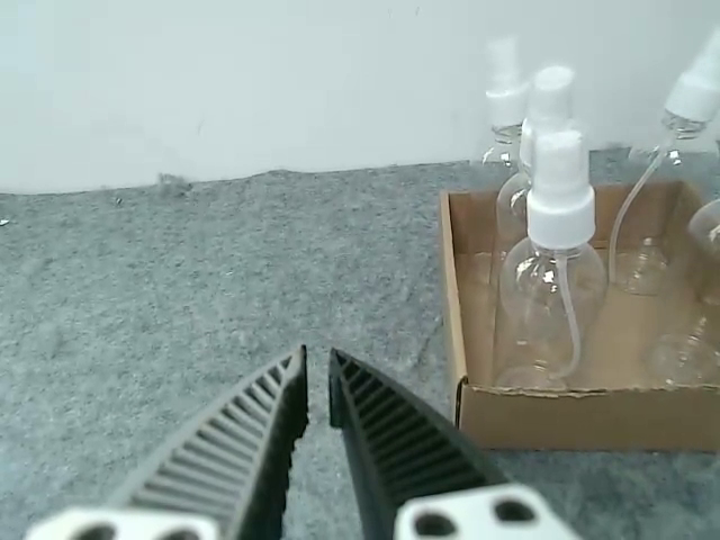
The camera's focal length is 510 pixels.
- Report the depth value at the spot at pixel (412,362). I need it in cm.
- Approximately 29.1 cm
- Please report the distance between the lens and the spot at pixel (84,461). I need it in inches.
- Approximately 10.4 in
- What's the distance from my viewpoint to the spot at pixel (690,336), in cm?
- Approximately 28.5 cm
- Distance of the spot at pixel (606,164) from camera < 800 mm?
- Yes
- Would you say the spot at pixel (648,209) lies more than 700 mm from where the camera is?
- No
